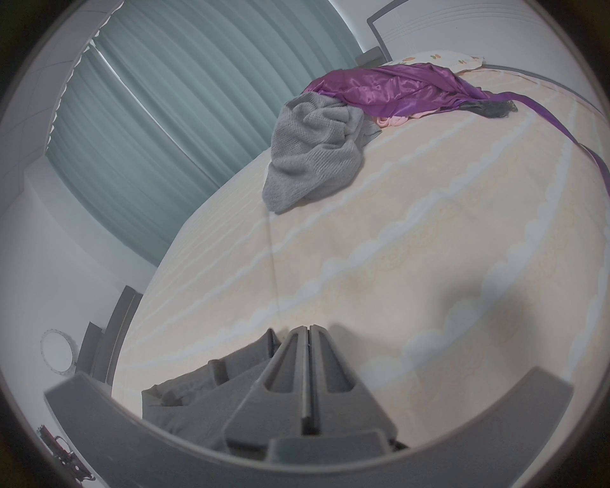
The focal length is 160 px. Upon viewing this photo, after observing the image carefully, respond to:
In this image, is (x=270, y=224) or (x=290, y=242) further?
(x=270, y=224)

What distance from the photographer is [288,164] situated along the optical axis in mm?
198

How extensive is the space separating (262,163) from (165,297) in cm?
60.3

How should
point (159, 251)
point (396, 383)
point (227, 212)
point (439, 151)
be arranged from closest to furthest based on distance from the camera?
point (396, 383)
point (439, 151)
point (227, 212)
point (159, 251)

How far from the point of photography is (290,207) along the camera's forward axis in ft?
0.754

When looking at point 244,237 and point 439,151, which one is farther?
point 244,237

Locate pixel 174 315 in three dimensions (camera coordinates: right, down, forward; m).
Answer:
(-0.251, 0.137, 0.251)

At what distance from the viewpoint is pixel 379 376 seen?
0.227 feet

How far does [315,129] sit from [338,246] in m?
0.155

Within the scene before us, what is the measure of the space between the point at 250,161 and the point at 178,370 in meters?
1.493

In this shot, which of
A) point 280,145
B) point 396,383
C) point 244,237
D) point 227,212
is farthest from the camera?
point 227,212

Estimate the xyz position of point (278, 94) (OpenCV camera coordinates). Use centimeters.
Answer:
(-20.1, -115.6, 98.7)

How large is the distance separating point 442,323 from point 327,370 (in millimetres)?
67

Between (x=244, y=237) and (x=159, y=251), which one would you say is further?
(x=159, y=251)

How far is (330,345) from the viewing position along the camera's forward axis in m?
0.072

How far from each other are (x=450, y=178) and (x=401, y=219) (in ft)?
0.227

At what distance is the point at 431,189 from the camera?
0.119 meters

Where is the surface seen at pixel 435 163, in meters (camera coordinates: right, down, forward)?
(0.137, -0.085, 0.134)

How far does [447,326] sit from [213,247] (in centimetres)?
37.6

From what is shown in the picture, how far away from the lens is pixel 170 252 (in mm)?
749

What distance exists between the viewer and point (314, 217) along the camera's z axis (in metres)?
0.188

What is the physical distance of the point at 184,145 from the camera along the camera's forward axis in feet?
3.557

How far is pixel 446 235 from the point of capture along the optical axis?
0.301 feet
